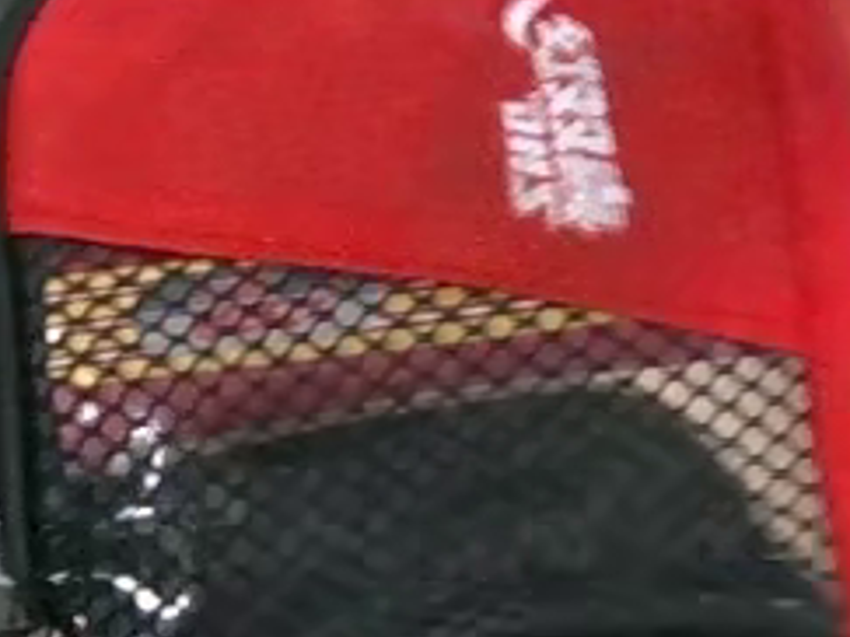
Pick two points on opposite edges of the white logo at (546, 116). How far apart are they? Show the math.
Physical span ~ 1.5 cm
Edges: (502, 121), (609, 111)
Span in pixels = sqrt((609 - 502)**2 + (121 - 111)**2) = 107 px
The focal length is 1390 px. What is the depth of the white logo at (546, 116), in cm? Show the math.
Depth = focal length * physical span / span in pixels = 1390 * 1.5 / 107 = 19.5 cm
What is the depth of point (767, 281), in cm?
18.6
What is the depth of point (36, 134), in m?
0.200
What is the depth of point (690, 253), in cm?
18.8
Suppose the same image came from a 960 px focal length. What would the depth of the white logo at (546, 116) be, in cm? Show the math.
Depth = focal length * physical span / span in pixels = 960 * 1.5 / 107 = 13.5 cm
